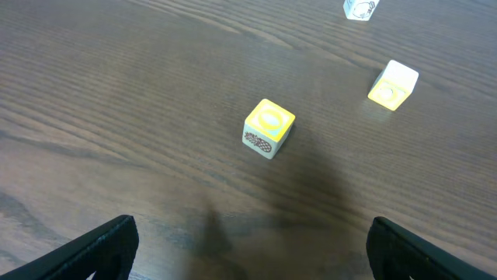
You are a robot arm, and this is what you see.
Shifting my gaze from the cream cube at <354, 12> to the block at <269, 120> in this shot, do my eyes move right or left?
Left.
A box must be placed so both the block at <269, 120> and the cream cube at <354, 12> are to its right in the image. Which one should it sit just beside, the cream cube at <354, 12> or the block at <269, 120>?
The block.
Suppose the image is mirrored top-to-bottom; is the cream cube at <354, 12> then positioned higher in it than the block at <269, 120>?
No.
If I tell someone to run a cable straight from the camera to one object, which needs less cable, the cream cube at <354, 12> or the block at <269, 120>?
The block.
